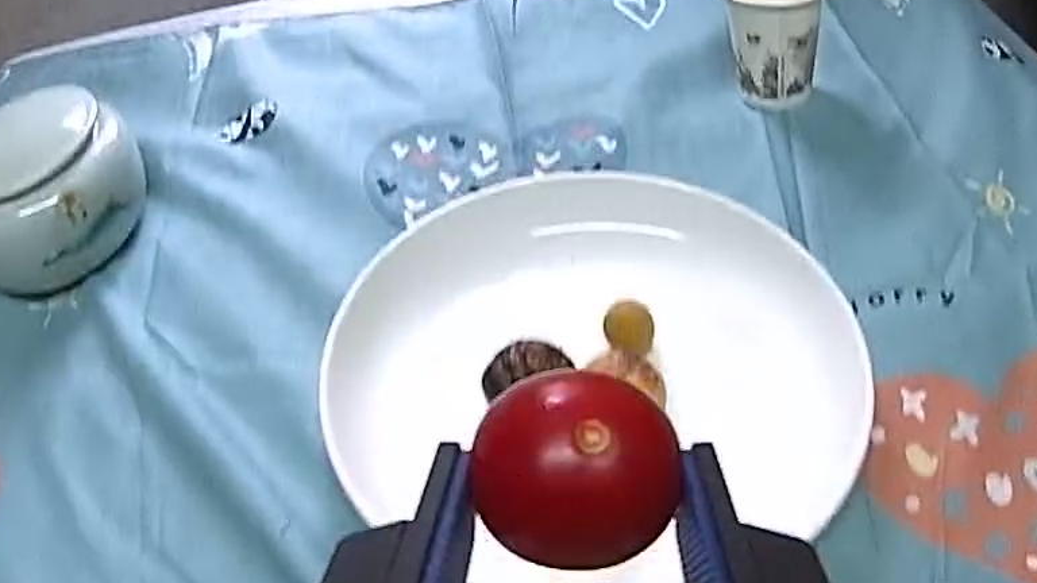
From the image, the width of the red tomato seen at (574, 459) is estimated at 3 cm.
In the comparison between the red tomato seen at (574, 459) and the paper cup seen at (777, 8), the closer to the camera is the red tomato.
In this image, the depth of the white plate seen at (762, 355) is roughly 41 cm.
